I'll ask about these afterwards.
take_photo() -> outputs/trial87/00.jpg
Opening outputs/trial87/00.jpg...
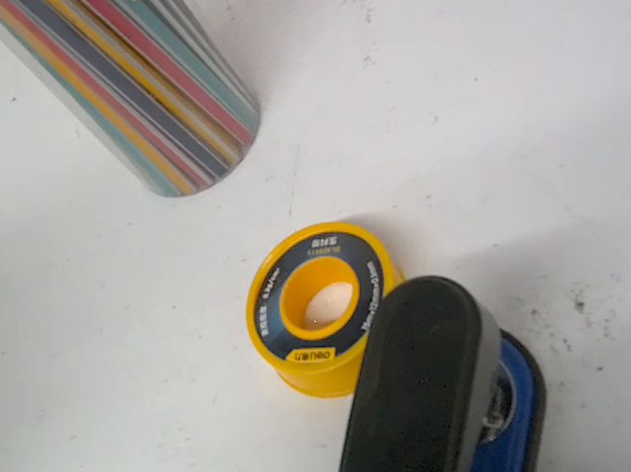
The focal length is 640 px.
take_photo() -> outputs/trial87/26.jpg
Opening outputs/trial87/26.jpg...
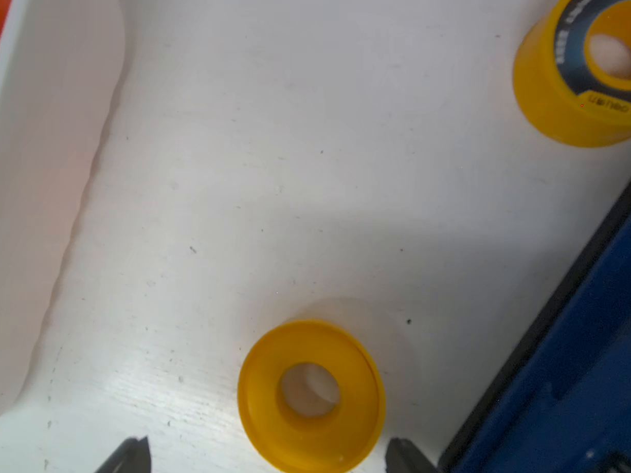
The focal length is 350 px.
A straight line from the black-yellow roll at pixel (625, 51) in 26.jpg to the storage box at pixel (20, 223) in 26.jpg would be 23.7 cm long.
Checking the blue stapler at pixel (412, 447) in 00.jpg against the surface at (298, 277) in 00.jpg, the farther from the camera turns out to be the surface at (298, 277) in 00.jpg.
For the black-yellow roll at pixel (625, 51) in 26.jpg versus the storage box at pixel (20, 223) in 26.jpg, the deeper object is the black-yellow roll.
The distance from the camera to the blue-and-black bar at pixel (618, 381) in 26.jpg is 11.1 cm.
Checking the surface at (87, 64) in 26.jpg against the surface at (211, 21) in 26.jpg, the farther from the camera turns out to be the surface at (211, 21) in 26.jpg.
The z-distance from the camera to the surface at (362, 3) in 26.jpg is 16.5 cm.
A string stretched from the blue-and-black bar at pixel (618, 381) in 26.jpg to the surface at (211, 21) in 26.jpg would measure 19.8 cm.
